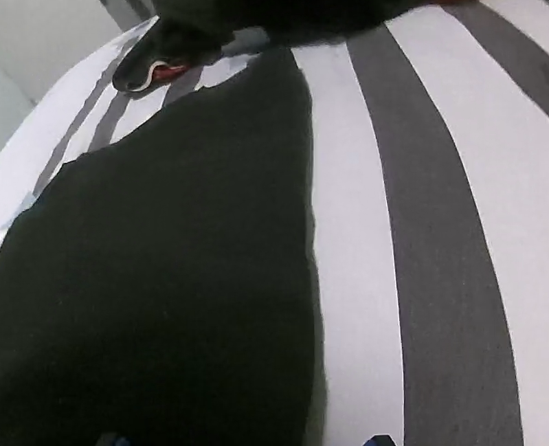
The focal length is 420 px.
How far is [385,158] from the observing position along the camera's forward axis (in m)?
0.226

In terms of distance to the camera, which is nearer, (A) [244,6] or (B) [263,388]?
(B) [263,388]

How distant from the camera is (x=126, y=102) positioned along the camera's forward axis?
0.510 meters

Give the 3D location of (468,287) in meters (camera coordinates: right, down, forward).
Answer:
(0.076, 0.022, 0.153)

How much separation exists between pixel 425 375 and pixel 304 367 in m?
0.045

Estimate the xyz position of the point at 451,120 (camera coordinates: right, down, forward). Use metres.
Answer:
(0.102, -0.064, 0.228)

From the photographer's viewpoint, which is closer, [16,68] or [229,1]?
[229,1]

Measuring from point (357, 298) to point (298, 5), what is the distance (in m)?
0.315

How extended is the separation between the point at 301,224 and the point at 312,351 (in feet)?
0.226

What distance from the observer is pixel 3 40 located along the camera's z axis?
1.924 metres

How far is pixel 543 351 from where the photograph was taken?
123mm

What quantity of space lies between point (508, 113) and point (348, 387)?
0.182 metres

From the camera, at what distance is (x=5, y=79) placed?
2.085 metres

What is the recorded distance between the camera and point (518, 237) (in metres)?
0.158

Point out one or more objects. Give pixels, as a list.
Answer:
- black garment (161, 280)

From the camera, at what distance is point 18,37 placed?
192.2cm

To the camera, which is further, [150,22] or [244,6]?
[150,22]

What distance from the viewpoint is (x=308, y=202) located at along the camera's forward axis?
0.227 m
